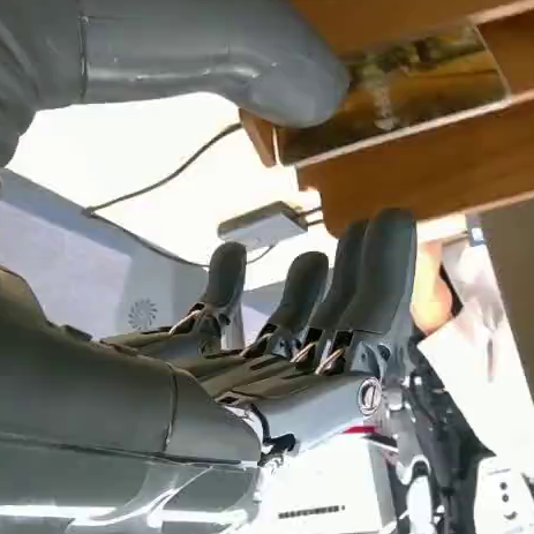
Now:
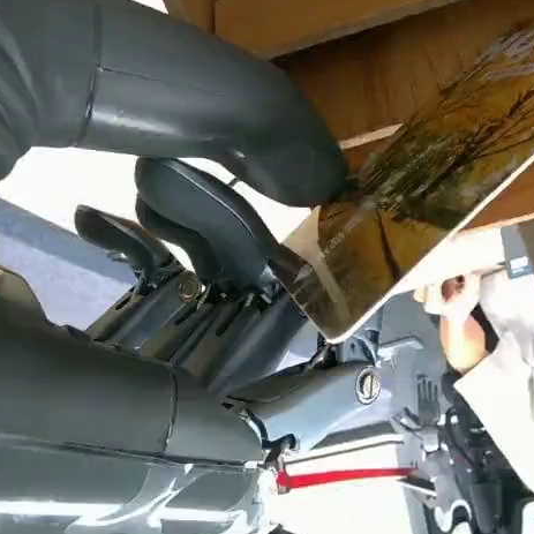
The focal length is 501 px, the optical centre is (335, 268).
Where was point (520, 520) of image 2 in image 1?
[475, 474]
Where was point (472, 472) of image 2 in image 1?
[433, 430]
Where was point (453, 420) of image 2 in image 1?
[417, 381]
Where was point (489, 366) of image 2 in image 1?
[452, 329]
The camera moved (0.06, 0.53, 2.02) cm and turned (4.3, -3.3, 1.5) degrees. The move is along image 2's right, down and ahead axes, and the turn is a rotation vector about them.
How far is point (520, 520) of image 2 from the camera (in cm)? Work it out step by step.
Same point in image 1: (475, 474)
Lens distortion: small
Without the rotation = (475, 474) rotated by (-4.3, 3.3, -1.5) degrees = (518, 519)
Parallax in x = 518 - 520 = -2 px, too small to triangulate
Estimated depth ≈ 181.7 cm
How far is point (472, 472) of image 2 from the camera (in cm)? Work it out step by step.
Same point in image 1: (433, 430)
Lens distortion: small
Without the rotation = (433, 430) rotated by (-4.3, 3.3, -1.5) degrees = (471, 472)
Parallax in x = 471 - 472 = -1 px, too small to triangulate
Estimated depth ≈ 192.8 cm
